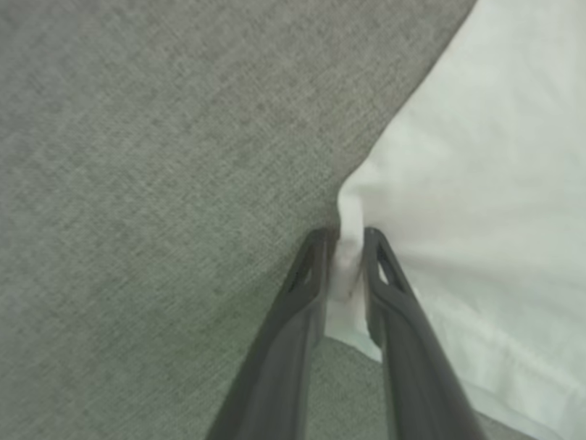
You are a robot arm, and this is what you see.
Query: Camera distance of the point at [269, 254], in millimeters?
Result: 96 mm
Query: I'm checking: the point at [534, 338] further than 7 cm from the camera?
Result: yes
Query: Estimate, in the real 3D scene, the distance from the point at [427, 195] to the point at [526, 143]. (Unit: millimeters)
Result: 29 mm
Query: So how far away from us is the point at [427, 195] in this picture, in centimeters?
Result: 8.9 cm
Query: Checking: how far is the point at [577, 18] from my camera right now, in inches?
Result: 2.9 in
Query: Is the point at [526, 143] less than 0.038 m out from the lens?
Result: no
